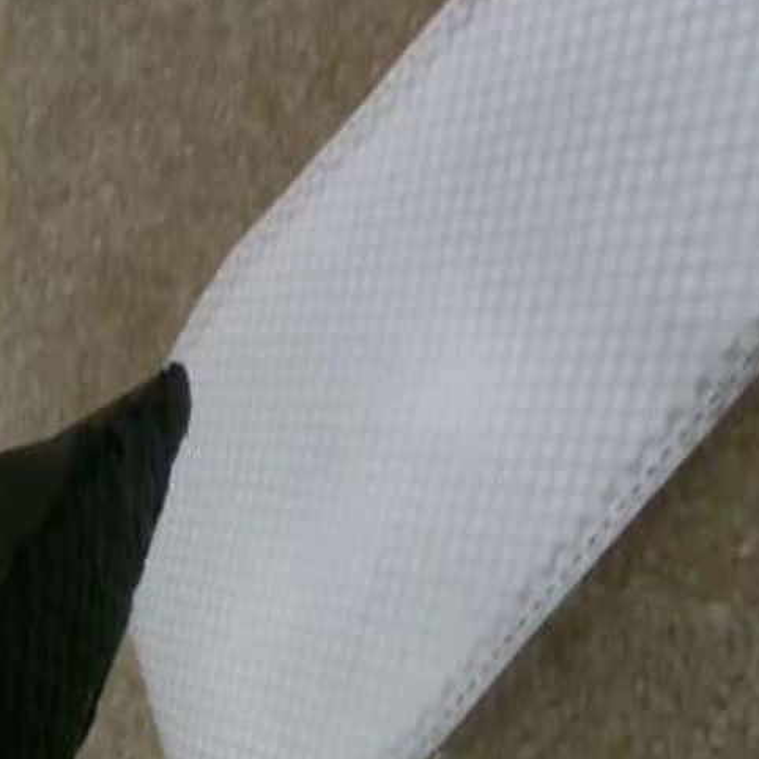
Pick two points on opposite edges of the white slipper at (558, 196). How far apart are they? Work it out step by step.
True span ≈ 9.8 cm
Edge pixels: (405, 57), (753, 374)
Apparent span = √((753 - 405)² + (374 - 57)²) = 471 px
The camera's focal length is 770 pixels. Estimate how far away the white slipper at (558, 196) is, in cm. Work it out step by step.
Depth = focal length × true span / apparent span = 770 × 9.8 / 471 = 16.0 cm
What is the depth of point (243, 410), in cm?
20.5
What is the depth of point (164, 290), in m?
0.233
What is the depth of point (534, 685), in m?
0.168
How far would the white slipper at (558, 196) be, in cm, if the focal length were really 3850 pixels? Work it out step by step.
Depth = focal length × true span / apparent span = 3850 × 9.8 / 471 = 80.1 cm
